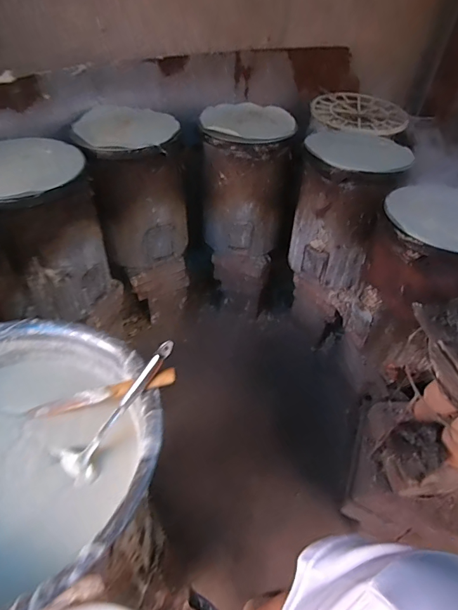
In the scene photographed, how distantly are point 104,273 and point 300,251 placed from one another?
780mm

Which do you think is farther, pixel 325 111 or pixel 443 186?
pixel 325 111

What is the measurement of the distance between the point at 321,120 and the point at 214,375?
1.24m

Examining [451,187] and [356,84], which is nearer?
[451,187]

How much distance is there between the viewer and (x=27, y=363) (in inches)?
33.08

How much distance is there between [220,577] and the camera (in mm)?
1138

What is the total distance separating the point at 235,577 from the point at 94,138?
1.46 meters

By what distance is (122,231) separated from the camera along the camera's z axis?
1.45 m

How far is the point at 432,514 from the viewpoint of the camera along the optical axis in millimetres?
1044

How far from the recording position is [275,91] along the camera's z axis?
198.5cm

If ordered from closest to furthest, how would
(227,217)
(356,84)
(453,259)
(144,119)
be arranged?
(453,259), (144,119), (227,217), (356,84)

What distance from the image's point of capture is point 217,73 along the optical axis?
5.846 ft

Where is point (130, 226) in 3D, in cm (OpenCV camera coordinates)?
(-37.5, -29.7, 144.6)

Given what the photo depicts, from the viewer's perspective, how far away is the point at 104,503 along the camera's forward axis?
67.8 centimetres

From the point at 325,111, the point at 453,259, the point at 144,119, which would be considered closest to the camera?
the point at 453,259

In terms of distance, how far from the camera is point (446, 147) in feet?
3.65

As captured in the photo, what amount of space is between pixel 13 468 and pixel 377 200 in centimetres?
126.4

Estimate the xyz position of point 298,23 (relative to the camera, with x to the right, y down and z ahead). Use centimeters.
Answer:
(33.8, -136.9, 185.4)

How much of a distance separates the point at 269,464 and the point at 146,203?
3.560 feet

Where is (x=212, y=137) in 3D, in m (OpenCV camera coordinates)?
(-0.058, -0.600, 1.367)

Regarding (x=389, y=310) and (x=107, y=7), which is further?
(x=107, y=7)

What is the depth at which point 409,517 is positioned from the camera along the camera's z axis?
1.05 meters

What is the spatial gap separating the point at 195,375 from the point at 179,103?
1.26 meters
